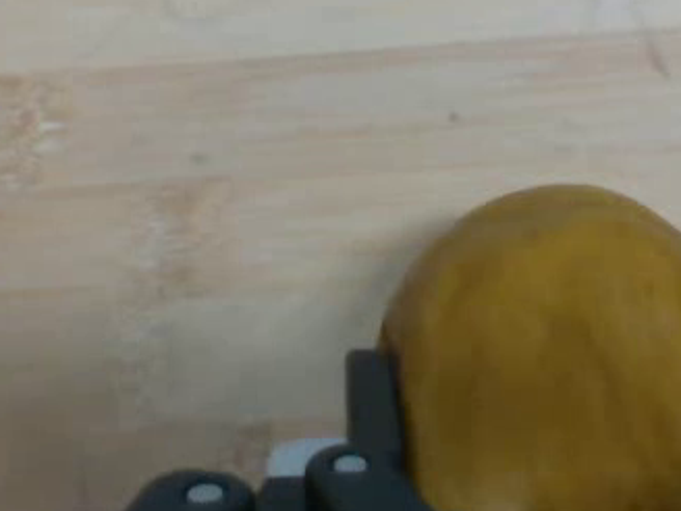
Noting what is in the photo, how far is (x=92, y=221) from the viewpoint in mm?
229

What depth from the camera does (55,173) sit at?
0.763ft

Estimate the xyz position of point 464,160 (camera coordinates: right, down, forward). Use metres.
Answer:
(0.022, -0.017, 0.227)

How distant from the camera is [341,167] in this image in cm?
22.9

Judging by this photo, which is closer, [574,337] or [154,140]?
[574,337]

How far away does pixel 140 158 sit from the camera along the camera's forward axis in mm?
232

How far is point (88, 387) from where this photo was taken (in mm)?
219

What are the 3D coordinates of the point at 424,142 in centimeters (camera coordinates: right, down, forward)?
(1.5, -2.1, 22.9)

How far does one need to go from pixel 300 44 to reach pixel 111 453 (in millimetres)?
83

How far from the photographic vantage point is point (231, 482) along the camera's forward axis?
14.4cm

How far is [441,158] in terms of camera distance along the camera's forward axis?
0.23 meters

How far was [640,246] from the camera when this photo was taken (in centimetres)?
17.4

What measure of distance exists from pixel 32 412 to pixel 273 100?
71mm

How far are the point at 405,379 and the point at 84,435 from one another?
0.232ft

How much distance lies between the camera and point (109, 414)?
0.714 ft

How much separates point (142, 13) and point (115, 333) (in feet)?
0.21

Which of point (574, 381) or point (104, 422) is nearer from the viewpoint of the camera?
point (574, 381)

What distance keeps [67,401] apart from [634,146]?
0.362ft

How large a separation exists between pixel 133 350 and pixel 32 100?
0.176ft

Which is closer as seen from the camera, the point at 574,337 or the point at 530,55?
the point at 574,337

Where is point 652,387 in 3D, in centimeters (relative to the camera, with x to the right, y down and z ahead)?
(4.1, 1.7, 16.4)
